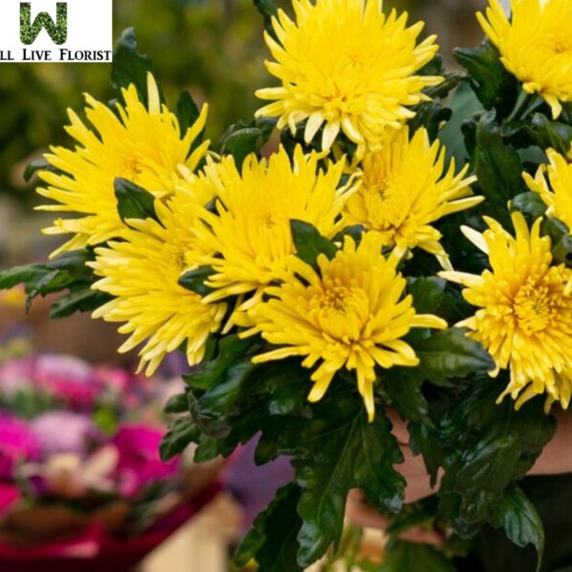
- In this image, is the pink flower seen at column 140, row 458 narrower than 0.04 metres?
(A) Yes (B) No
- (B)
- I'd like to know the width of the green leaf seen at column 340, row 467.
(A) 0.08 metres (B) 0.16 metres
- (A)
